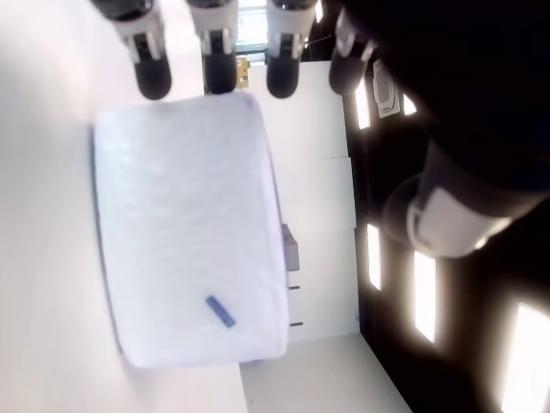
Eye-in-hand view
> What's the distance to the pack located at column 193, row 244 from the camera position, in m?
Close to 0.146 m.
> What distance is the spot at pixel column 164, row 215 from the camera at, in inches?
It's 5.7 in away.
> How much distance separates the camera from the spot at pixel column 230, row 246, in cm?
14.7 cm from the camera.
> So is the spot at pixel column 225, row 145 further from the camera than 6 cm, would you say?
yes
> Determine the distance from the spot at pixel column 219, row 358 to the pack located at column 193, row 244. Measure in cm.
~4.6 cm
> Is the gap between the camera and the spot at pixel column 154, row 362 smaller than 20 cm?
yes
